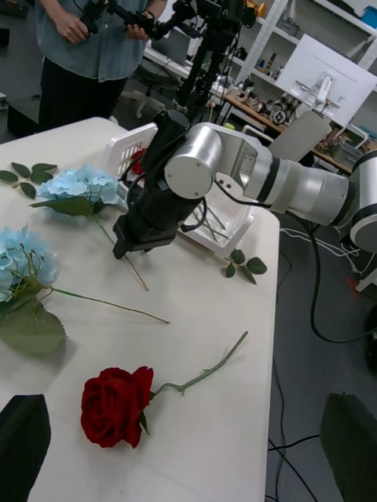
- How wide does the hand have to open to take the rose? Answer in m. Round it. Just the number.
= 0.07
